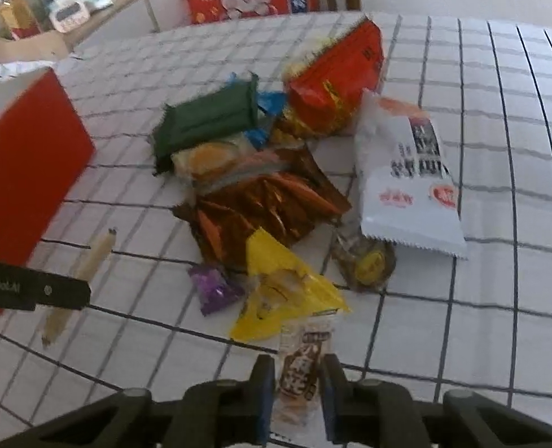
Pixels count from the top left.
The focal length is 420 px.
The photo places the spot at pixel (447, 77) at a depth of three hundred sixty-five millimetres.
The distance between the lens and the spot at pixel (73, 427) is sixty-eight millimetres.
The spot at pixel (109, 187) sits three hundred sixty-one millimetres from the camera.
Measured from the camera, the spot at pixel (57, 98) is three hundred fifty-one millimetres away.
The photo places the spot at pixel (322, 215) at a depth of two hundred thirty-six millimetres.
Of the spot at pixel (393, 190) and the spot at pixel (465, 133), the more remote from the camera is the spot at pixel (465, 133).
